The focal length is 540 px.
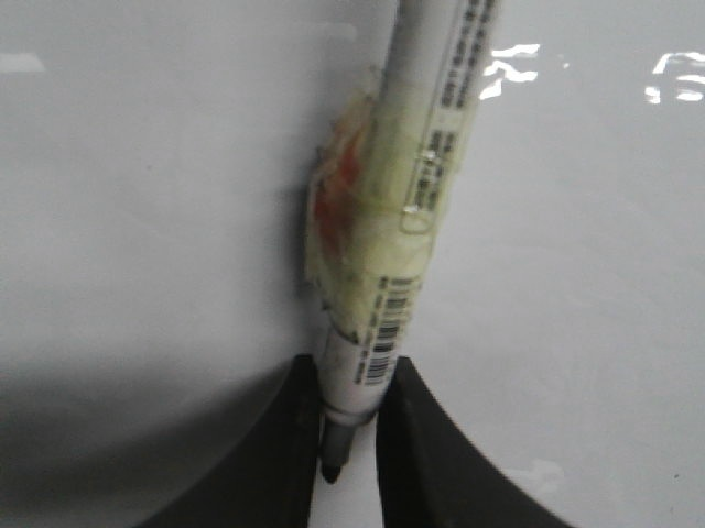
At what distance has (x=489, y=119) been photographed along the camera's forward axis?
0.114 metres

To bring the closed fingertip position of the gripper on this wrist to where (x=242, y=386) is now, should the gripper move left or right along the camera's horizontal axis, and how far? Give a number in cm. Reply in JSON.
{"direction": "left", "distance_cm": 2.6}

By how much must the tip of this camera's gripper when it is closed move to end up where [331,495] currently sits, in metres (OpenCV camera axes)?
(-0.005, 0.030, 0.021)

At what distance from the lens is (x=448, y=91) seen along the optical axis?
0.254ft

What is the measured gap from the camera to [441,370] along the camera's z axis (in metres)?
0.133

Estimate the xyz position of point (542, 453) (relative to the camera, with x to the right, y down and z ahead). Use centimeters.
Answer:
(5.0, 5.6, 14.5)

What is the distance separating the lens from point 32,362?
122 mm

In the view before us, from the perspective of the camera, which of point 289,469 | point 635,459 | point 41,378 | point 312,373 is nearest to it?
point 289,469

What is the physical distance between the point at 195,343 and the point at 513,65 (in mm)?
92

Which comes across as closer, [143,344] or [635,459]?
[143,344]

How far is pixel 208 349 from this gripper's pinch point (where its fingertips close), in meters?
0.035

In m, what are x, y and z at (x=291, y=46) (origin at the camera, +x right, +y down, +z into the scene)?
(-0.012, -0.038, 0.106)

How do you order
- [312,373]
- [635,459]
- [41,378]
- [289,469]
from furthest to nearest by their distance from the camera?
[635,459]
[41,378]
[312,373]
[289,469]

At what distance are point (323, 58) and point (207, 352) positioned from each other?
0.070m

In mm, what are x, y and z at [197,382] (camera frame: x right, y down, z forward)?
(-36, 33, 128)

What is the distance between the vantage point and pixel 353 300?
9.1 cm

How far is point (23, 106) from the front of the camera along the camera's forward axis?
0.105 meters

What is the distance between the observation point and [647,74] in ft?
0.374

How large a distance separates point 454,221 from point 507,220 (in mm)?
12

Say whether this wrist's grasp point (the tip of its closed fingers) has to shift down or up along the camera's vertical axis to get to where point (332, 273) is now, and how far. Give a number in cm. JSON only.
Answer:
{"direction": "up", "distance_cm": 2.8}

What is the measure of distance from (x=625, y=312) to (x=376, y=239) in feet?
0.265

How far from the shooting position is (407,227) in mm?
85

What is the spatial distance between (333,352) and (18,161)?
0.072 m

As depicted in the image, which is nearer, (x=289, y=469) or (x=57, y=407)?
(x=289, y=469)

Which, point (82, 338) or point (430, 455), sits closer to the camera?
point (430, 455)

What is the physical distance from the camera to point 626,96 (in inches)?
4.53
